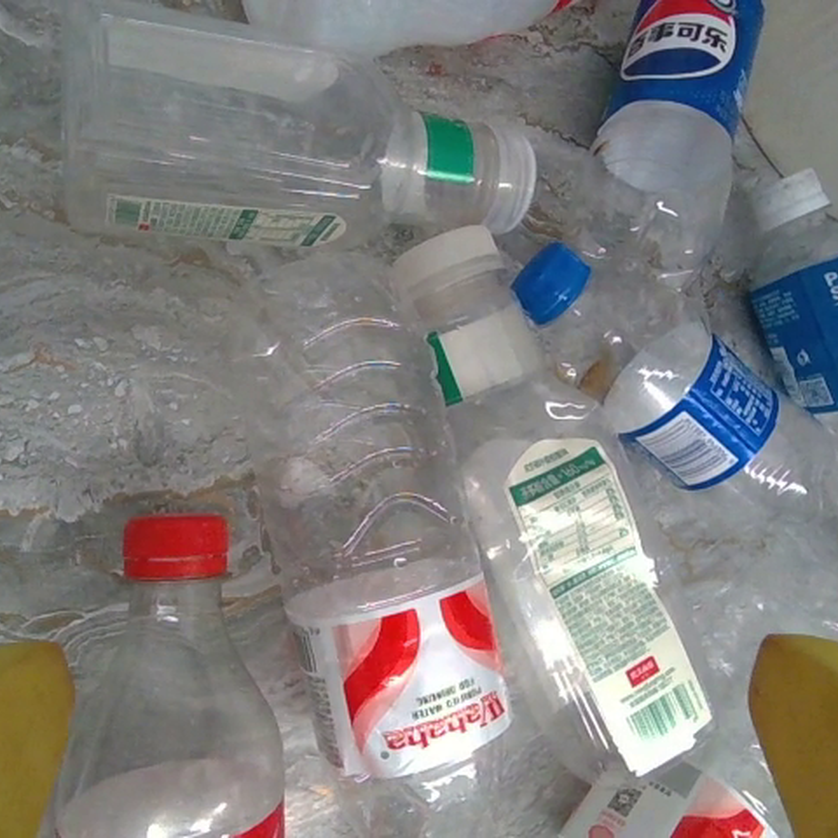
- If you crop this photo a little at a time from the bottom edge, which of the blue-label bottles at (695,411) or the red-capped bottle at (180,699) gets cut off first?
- the red-capped bottle
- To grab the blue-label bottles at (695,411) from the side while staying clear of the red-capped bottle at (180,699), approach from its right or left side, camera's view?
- right
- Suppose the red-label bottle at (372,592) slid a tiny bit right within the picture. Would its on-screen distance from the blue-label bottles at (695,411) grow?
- no
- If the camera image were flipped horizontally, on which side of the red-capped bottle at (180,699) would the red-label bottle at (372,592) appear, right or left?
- left
